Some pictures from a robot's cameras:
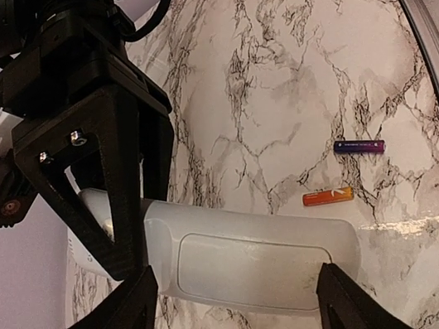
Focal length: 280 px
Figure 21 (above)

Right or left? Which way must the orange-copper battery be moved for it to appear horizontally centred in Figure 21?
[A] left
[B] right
[A]
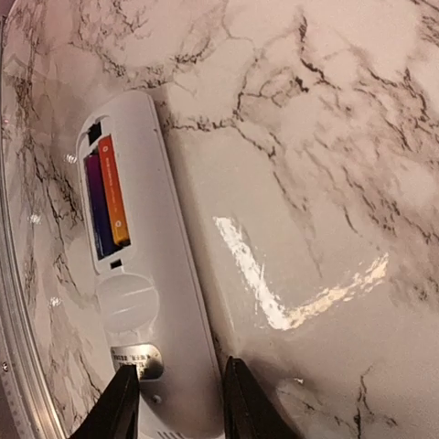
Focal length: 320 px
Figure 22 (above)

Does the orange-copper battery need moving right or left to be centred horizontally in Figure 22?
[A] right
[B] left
[A]
